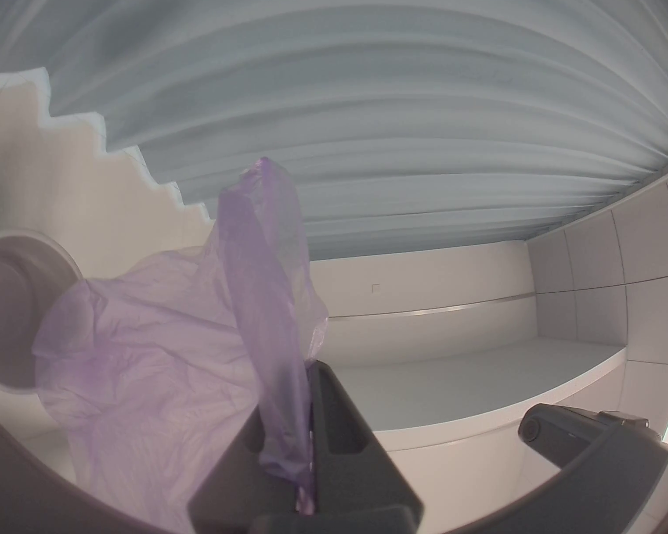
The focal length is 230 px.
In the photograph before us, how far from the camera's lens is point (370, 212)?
1132 mm

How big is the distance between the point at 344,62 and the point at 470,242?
2.174 m

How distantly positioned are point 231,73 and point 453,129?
612 millimetres

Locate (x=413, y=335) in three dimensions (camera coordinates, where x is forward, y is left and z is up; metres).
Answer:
(2.218, -0.797, -0.682)

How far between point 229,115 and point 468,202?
3.727ft

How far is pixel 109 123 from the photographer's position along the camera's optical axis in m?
0.350

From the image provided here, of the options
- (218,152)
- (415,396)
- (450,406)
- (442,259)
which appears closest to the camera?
(218,152)

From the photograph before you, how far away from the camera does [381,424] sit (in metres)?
1.146

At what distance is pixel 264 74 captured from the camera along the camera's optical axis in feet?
1.183

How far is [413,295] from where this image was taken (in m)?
2.225

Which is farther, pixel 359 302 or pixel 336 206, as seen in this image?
pixel 359 302

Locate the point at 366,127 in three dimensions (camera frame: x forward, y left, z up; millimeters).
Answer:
(553, -97, 376)

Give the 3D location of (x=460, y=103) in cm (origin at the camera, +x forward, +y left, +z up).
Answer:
(49.4, -36.6, 43.3)

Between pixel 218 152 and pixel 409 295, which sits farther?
pixel 409 295

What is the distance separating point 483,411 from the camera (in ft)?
3.385

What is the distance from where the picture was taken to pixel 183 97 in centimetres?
35.9

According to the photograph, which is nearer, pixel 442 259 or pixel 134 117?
pixel 134 117

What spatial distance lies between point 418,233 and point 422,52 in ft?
4.641

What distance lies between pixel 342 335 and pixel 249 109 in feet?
6.986

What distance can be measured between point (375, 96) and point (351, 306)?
1.995 m

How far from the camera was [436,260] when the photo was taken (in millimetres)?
2207

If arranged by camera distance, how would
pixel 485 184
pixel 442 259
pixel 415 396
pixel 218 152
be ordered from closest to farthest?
pixel 218 152
pixel 485 184
pixel 415 396
pixel 442 259

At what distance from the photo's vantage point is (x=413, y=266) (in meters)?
2.224
